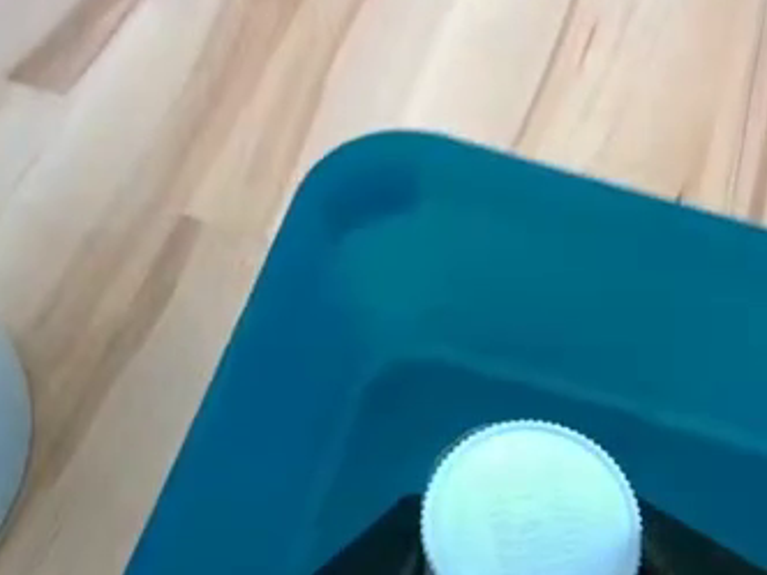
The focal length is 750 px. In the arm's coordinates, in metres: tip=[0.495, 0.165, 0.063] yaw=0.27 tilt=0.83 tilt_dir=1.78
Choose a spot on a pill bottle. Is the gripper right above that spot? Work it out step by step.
Pill bottle: pixel (527, 541)
Spot straight below the gripper: (527, 527)
Error right in the picture ≈ -0.003 m
Error up in the picture ≈ -0.008 m
Picture right, in the arm's axes = (cos(yaw), sin(yaw)) = (cos(0.27), sin(0.27)) = (0.964, 0.267)
Picture up, in the arm's axes = (-sin(yaw), cos(yaw)) = (-0.267, 0.964)
Move = error right × picture right + error up × picture up = -0.003 × (0.964, 0.267) + (-0.008) × (-0.267, 0.964) = (-0.001, -0.009) m
Target = tip + move = (0.495, 0.165) + (-0.001, -0.009) = (0.494, 0.156) m
Distance to move = √((-0.001)² + (-0.009)²) = 0.009 m
Lined up (within 0.02 m)? 0.009 < 0.02, so yes
